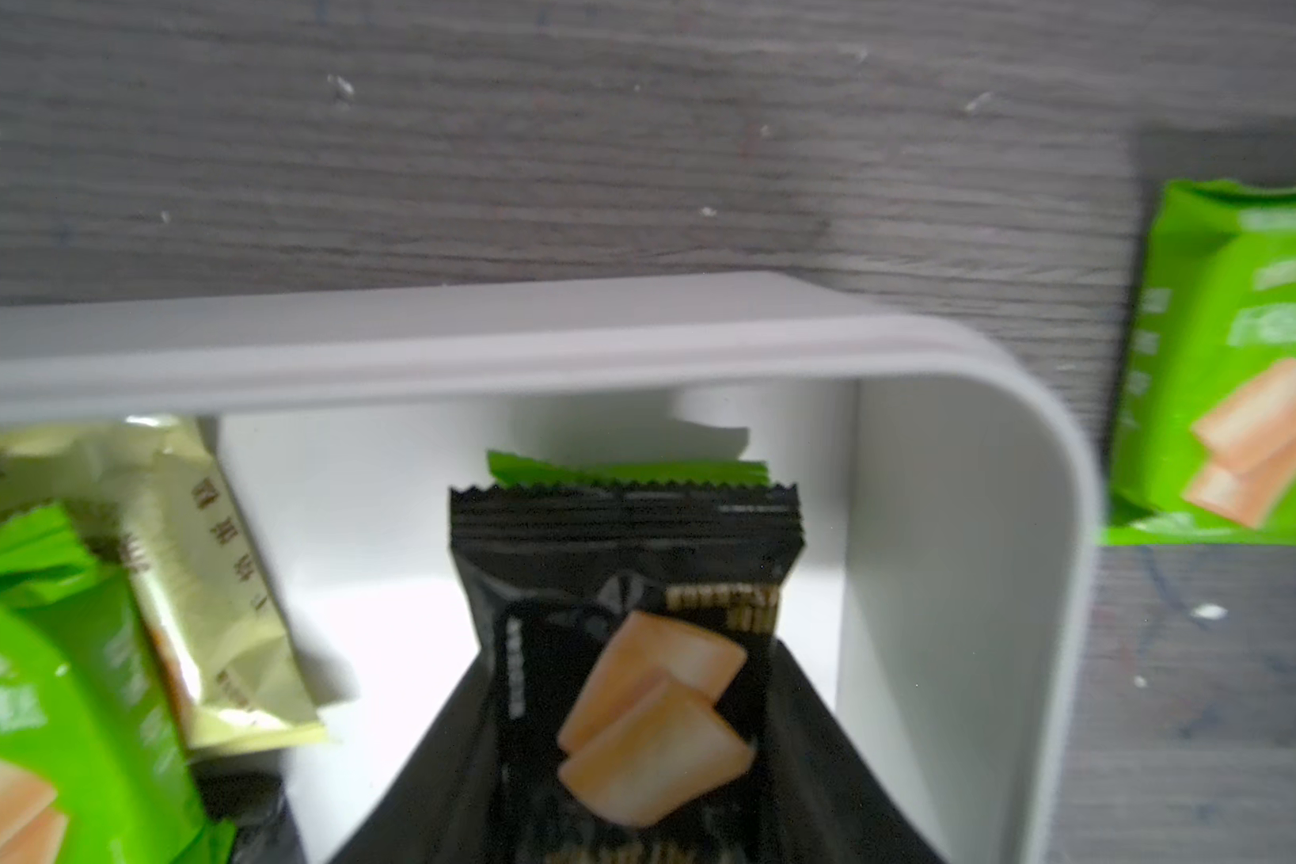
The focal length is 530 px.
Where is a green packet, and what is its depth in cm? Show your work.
Pixel: (1239, 416)
Edges: (1237, 184), (1237, 542)
Span in pixels = 542 - 184 = 358 px
Physical span ≈ 6.7 cm
Depth = focal length · physical span / span in pixels = 530 · 6.7 / 358 = 9.9 cm
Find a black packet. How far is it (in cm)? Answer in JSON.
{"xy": [621, 584], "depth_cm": 6.9}
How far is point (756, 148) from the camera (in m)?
0.098
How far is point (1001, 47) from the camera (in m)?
0.097
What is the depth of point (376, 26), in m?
0.090
